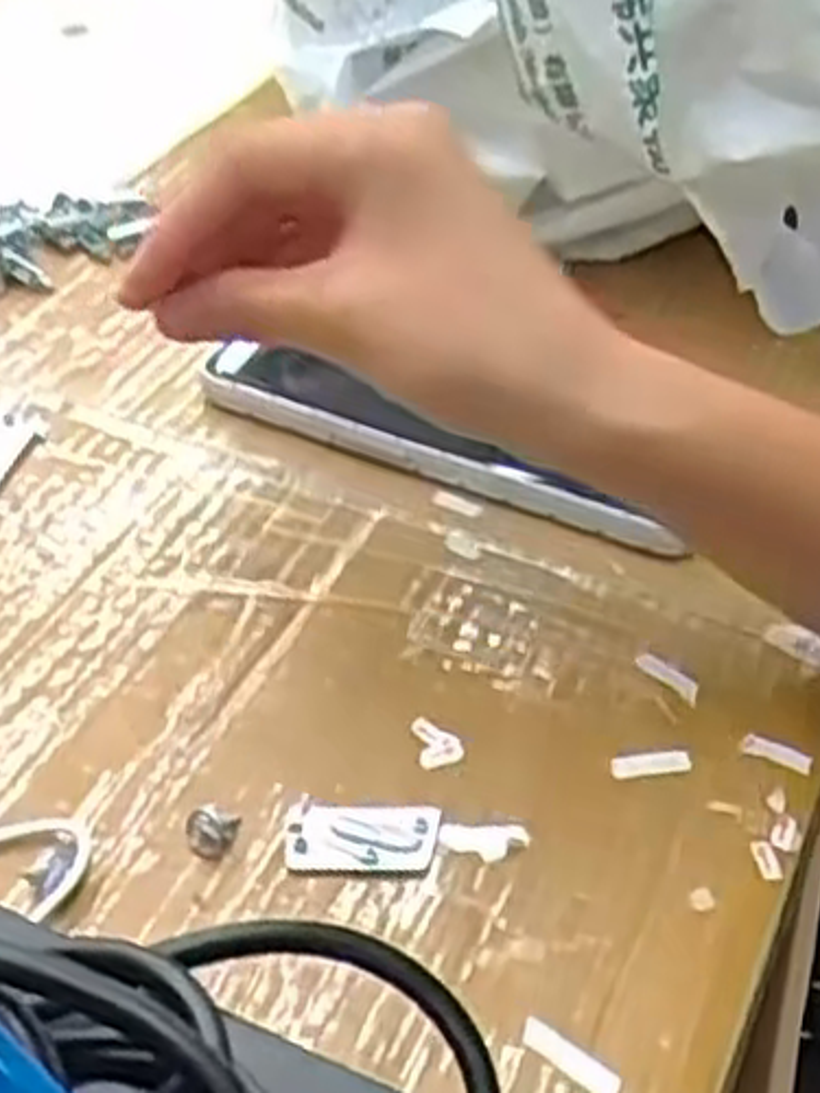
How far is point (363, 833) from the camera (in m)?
0.333
